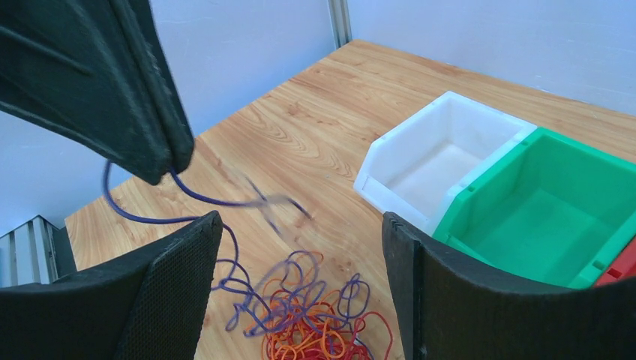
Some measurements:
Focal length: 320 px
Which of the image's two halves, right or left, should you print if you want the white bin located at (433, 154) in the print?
right
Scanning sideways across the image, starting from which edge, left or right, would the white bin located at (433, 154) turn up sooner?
right
